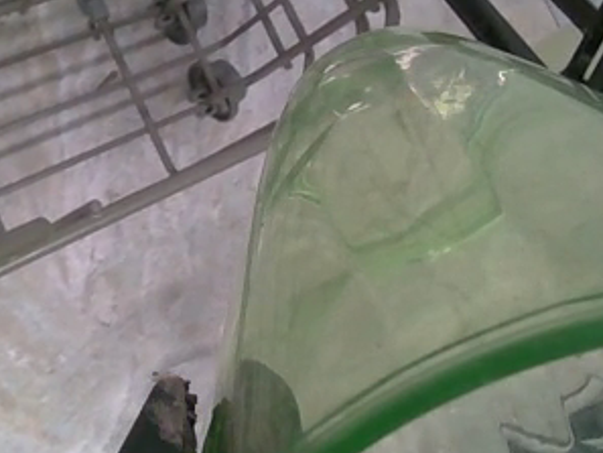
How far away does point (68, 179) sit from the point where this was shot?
15.5 inches
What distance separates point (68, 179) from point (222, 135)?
3.7 inches
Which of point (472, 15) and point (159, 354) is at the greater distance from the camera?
Point (159, 354)
